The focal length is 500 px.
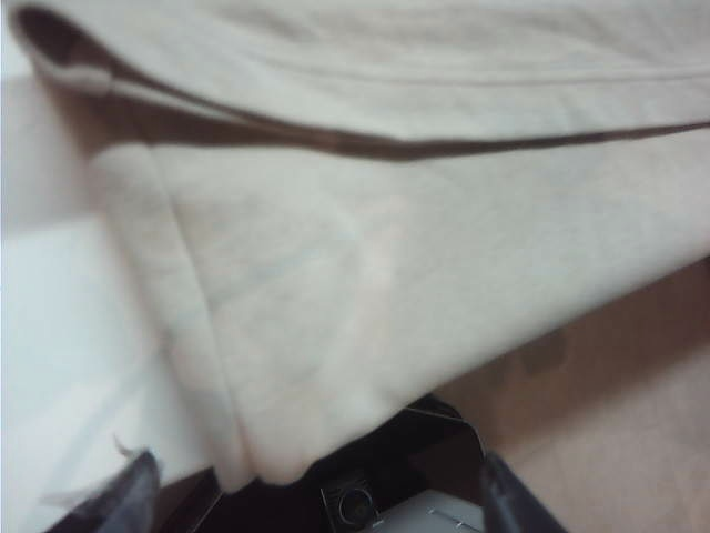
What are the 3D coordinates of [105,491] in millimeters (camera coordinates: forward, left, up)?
(82, 42, -36)

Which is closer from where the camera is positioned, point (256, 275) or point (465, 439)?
point (256, 275)

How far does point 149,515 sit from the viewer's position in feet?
0.297

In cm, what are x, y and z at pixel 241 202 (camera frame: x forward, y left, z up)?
(14.2, 3.5, 1.8)

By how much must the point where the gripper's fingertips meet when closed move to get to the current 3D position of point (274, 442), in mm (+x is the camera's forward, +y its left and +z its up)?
(41, 15, -9)

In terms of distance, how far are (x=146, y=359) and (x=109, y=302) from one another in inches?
0.67

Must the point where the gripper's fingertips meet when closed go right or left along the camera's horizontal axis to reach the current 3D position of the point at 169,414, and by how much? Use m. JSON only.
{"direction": "left", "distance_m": 0.041}

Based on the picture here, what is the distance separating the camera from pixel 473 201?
17.0 cm

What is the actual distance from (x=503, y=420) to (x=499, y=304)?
95.1 centimetres

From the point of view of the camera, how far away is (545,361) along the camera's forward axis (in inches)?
42.78

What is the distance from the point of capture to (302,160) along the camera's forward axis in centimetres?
15.0

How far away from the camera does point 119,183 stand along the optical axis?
131 millimetres

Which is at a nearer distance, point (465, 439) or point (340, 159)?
point (340, 159)

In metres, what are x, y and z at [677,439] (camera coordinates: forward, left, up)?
(1.205, -0.746, -0.408)

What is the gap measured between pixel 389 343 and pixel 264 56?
9.3 cm

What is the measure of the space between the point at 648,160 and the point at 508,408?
923 mm

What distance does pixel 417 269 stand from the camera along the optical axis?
0.521 feet

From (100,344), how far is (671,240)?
0.204 metres

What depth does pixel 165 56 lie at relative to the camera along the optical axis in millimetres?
138

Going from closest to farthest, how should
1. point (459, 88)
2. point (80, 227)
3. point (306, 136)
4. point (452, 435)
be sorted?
point (80, 227), point (306, 136), point (459, 88), point (452, 435)

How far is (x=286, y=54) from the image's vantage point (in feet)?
0.497

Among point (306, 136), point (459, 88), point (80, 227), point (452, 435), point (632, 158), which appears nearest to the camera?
point (80, 227)

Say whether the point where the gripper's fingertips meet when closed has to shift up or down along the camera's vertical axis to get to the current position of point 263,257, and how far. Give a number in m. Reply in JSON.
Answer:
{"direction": "up", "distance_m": 0.041}

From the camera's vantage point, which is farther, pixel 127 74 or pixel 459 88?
pixel 459 88

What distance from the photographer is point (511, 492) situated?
0.084 meters

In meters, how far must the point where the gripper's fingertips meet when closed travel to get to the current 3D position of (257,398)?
0.047
